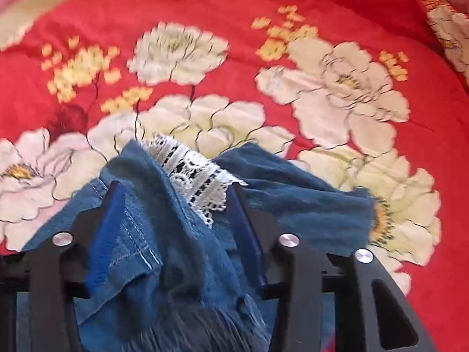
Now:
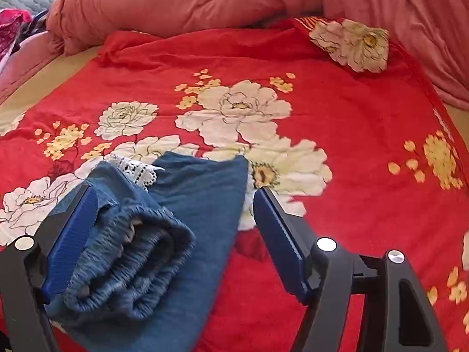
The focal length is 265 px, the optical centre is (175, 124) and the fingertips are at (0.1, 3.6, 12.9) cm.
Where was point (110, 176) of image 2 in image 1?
[149, 184]
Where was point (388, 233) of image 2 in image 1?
[458, 333]
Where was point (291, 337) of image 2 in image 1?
out of view
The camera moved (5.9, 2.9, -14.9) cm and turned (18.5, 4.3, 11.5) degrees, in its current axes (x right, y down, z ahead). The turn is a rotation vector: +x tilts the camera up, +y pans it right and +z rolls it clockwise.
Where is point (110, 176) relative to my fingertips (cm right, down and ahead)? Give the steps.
Same point in image 1: (149, 184)
Lens distortion: small
Corrected for the turn = (149, 184) rotated by (-18.5, -4.3, -11.5) degrees = (147, 293)
Disparity in y = 293 - 176 = 117 px
Pixels from centre = 293 - 124 = 169 px
Depth = (focal length × move down - pixels from centre × move ahead) / disparity = (265 × 2.9 - 169 × (-14.9)) / 117 = (768.5 - (-2518.1)) / 117 = 3286.6 / 117 = 28.1 cm
Right of the camera ≈ -7.1 cm
Down from the camera ≈ 5.8 cm
Offset = (right, down, depth) - fingertips = (-7.1, 5.8, 28.1) - (0.1, 3.6, 12.9) = (-7.2, 2.2, 15.2) cm
Between the fingers? no
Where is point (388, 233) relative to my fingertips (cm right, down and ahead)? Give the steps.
Same point in image 1: (458, 333)
Lens distortion: too large to triangulate
Estimated depth ≈ 17.3 cm
Right of the camera ≈ 20.0 cm
Down from the camera ≈ 10.3 cm
Offset = (right, down, depth) - fingertips = (20.0, 10.3, 17.3) - (0.1, 3.6, 12.9) = (19.9, 6.7, 4.4) cm
Between the fingers? no
